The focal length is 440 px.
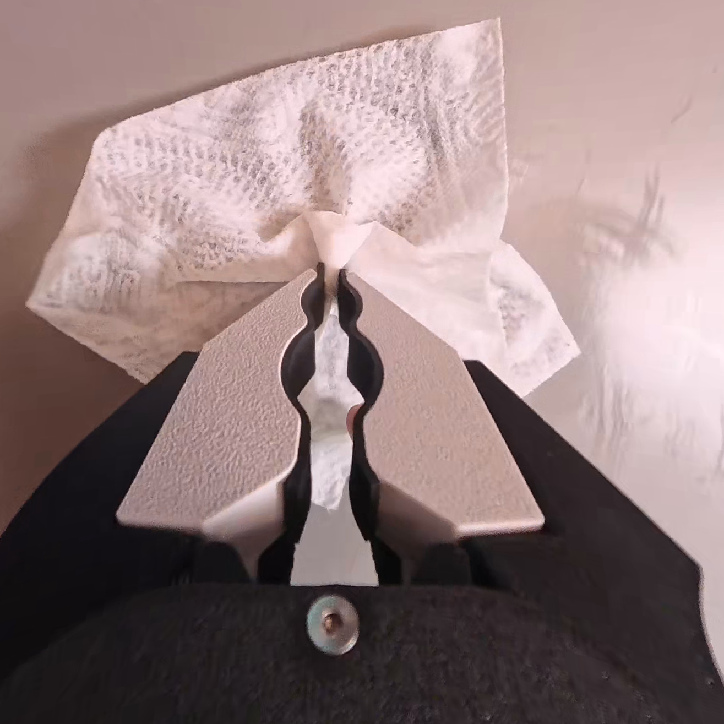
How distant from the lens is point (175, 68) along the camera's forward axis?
13.1 centimetres

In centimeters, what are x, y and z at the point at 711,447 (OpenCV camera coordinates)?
(13.3, 3.1, 18.3)

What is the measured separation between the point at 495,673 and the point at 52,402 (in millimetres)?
160

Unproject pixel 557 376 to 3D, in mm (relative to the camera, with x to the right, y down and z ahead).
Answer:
(71, 4, 170)

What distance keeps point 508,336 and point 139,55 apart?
0.511 feet

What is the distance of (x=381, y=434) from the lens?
3.15 inches

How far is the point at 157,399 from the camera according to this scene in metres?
0.083

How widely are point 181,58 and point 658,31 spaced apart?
0.160m

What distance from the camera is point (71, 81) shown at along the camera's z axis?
128 mm

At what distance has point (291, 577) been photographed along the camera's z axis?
6.98 inches

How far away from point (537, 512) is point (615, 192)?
0.443 ft

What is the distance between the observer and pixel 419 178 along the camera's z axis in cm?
14.7

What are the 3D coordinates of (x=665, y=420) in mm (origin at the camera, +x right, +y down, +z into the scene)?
(114, 21, 179)

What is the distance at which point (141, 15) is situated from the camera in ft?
0.414

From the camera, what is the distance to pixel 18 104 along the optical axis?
0.128 meters

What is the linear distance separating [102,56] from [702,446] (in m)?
0.255

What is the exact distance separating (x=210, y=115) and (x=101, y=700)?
5.70 inches

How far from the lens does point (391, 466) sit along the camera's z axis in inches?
2.94
